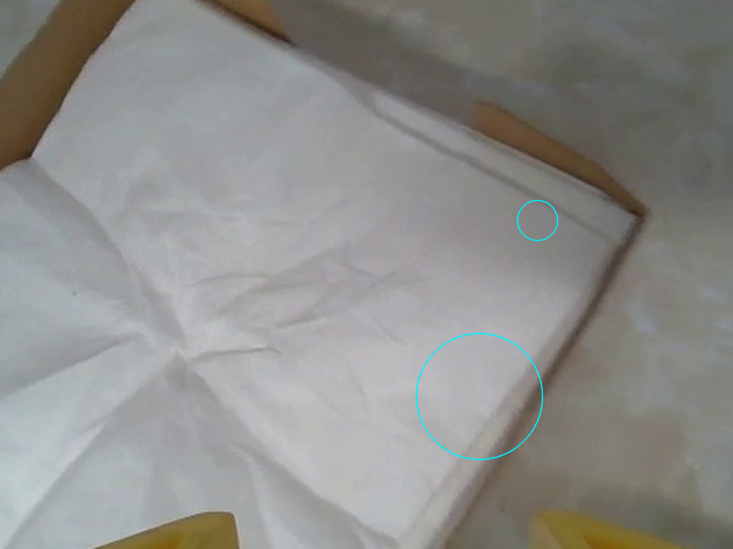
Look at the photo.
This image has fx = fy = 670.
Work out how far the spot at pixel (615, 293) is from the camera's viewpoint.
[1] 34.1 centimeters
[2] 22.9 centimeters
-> 2
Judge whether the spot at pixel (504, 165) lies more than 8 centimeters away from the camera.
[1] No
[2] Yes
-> 2
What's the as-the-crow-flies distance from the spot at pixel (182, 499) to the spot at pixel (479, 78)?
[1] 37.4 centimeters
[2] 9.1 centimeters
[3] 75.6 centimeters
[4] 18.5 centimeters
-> 4
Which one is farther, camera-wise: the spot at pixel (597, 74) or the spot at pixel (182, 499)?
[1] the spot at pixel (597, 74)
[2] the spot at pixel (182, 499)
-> 1
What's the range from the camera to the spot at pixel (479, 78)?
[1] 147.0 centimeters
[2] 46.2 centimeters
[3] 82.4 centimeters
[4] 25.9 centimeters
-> 4
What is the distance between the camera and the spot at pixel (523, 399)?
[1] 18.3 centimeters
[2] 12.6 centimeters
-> 1
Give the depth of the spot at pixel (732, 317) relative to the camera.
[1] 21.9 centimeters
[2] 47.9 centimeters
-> 1
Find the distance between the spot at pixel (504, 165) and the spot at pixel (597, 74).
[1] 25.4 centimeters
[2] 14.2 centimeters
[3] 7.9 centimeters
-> 3
